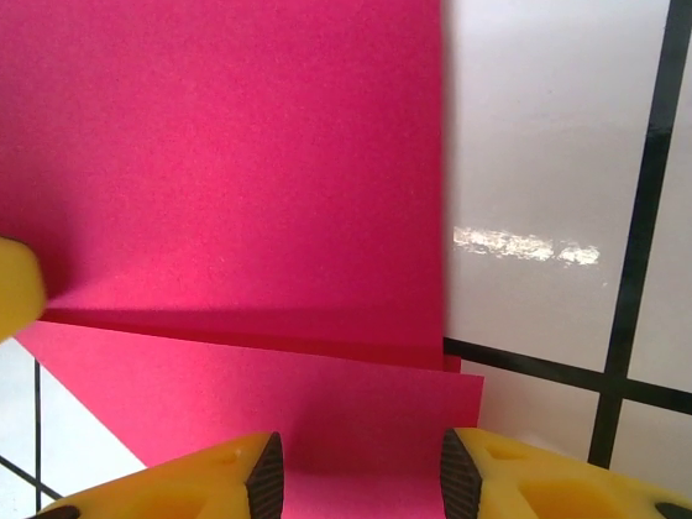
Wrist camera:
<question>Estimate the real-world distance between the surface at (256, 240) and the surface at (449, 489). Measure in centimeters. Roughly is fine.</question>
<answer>about 7 cm</answer>
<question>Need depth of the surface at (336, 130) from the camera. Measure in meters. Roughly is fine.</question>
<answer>about 0.11 m</answer>
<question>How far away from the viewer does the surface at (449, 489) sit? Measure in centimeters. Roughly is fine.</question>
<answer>about 9 cm</answer>
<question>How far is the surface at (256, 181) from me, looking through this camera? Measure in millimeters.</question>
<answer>about 117 mm</answer>
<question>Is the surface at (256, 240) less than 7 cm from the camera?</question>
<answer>no</answer>
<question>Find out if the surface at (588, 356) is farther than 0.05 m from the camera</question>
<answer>yes</answer>
